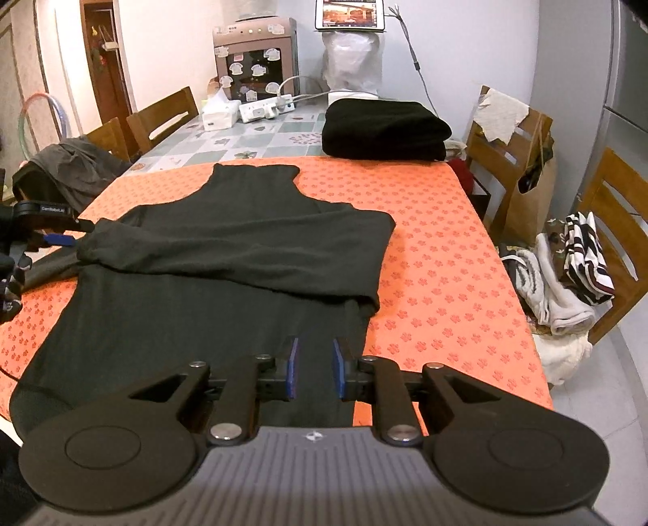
Question: Camera-to-orange cloth at (438,251) range (inches)? Just the number.
Answer: 15

Question: Camera-to-folded black garment at (385,130) range (inches)? Just the number.
Answer: 19

Question: Camera-to-point at (561,340) range (inches)? Just the number.
Answer: 24

Question: Camera-to-point at (129,353) range (inches)? Just the number.
Answer: 11

Question: Camera-to-point at (100,146) range (inches)? Just the number.
Answer: 30

Question: Camera-to-point at (374,298) range (inches)? Just the number.
Answer: 12

Question: What is the Euclidean distance between the folded black garment at (385,130) and the orange cloth at (438,251) (inches)? Just the number.
Answer: 10

